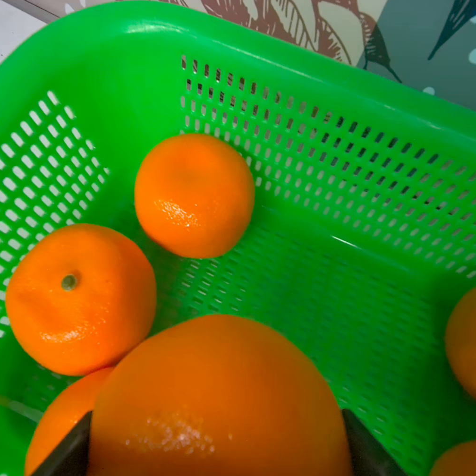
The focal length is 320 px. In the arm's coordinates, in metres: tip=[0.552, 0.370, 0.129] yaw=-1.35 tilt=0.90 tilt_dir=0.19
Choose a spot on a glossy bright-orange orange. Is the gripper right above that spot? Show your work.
Glossy bright-orange orange: pixel (216, 382)
Going straight down, the gripper lands at: (220, 426)
Offset right in the image ≈ -0.003 m
Offset up in the image ≈ 0.010 m
Image right, in the arm's axes = (cos(yaw), sin(yaw)) = (cos(-1.35), sin(-1.35)) = (0.219, -0.976)
Image up, in the arm's axes = (-sin(yaw), cos(yaw)) = (0.976, 0.219)
Move = offset right × image right + offset up × image up = -0.003 × (0.219, -0.976) + 0.010 × (0.976, 0.219) = (0.009, 0.005) m
Target = tip + move = (0.552, 0.370) + (0.009, 0.005) = (0.561, 0.375) m
Distance to move = √(0.009² + 0.005²) = 0.010 m
Lined up (within 0.02 m)? 0.010 < 0.02, so yes
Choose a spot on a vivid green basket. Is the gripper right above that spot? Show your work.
Vivid green basket: pixel (258, 59)
Going straight down, the gripper lands at: (220, 426)
Offset right in the image ≈ 0.019 m
Offset up in the image ≈ 0.161 m
Image right, in the arm's axes = (cos(yaw), sin(yaw)) = (cos(-1.35), sin(-1.35)) = (0.219, -0.976)
Image up, in the arm's axes = (-sin(yaw), cos(yaw)) = (0.976, 0.219)
Move = offset right × image right + offset up × image up = 0.019 × (0.219, -0.976) + 0.161 × (0.976, 0.219) = (0.161, 0.017) m
Target = tip + move = (0.552, 0.370) + (0.161, 0.017) = (0.713, 0.387) m
Distance to move = √(0.161² + 0.017²) = 0.162 m
Lined up (within 0.02 m)? 0.162 ≥ 0.02, so no
